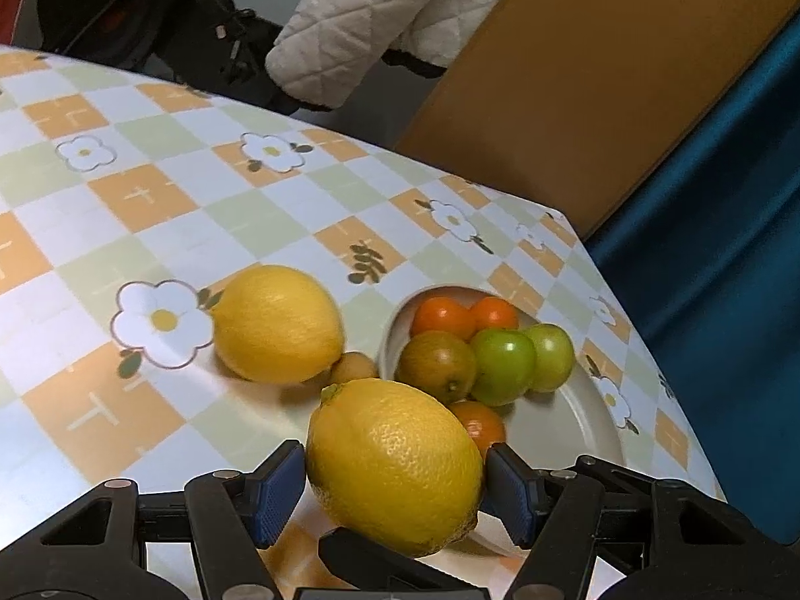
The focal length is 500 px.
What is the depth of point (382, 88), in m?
1.034
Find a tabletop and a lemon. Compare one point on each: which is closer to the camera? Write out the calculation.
Tabletop: pixel (42, 259), depth ≈ 20.7 cm
Lemon: pixel (395, 467), depth ≈ 13.8 cm
Compare the depths: 13.8 < 20.7
Closer to the camera: lemon
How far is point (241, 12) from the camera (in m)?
0.685
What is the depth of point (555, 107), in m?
0.584
